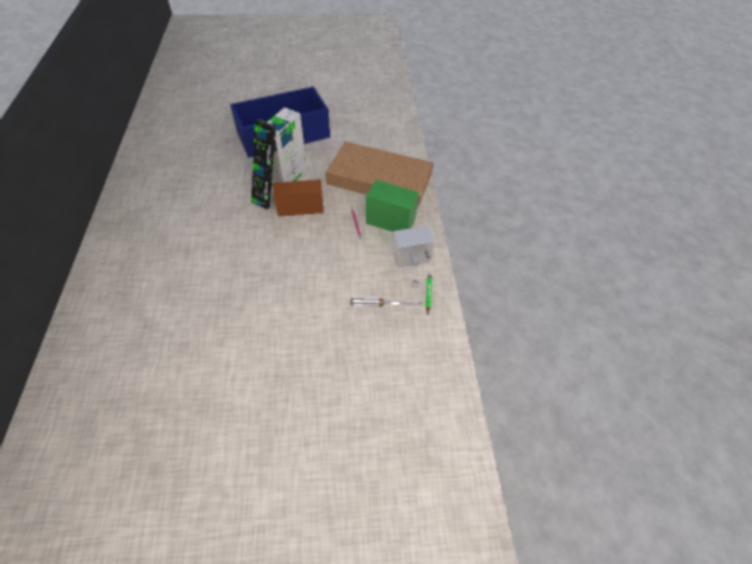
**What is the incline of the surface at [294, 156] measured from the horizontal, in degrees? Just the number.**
90

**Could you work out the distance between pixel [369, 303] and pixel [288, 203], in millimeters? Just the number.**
306

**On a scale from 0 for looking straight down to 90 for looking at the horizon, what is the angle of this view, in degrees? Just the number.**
36

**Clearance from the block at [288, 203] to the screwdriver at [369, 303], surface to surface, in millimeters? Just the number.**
251

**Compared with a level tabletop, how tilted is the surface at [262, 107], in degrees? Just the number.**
89

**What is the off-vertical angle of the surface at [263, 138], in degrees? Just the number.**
21

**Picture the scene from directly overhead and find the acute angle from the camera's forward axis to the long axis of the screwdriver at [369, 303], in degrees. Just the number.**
89

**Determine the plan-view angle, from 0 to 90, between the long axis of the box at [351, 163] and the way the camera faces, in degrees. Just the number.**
73

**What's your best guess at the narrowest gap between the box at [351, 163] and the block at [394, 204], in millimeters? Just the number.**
31

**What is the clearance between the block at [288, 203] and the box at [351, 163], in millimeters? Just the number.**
54

